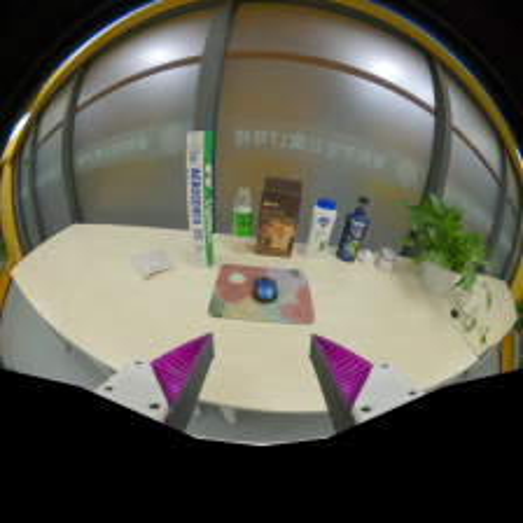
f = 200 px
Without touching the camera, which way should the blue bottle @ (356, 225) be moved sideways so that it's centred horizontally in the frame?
Left.
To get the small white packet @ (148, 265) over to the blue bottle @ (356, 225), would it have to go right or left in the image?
Right.
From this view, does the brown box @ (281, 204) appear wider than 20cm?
No.
